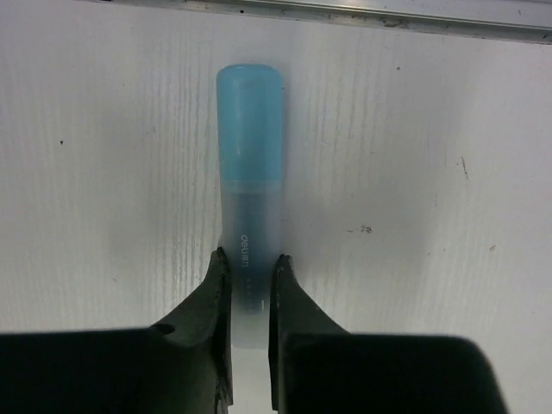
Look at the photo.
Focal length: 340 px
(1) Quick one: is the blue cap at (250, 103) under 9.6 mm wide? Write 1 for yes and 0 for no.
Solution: 0
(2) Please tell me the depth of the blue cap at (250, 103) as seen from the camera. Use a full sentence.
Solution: Seen from the camera, the blue cap at (250, 103) lies at a depth of 11.9 cm.
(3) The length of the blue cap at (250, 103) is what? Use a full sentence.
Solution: Taking its longest dimension, the blue cap at (250, 103) measures about 4.1 cm.
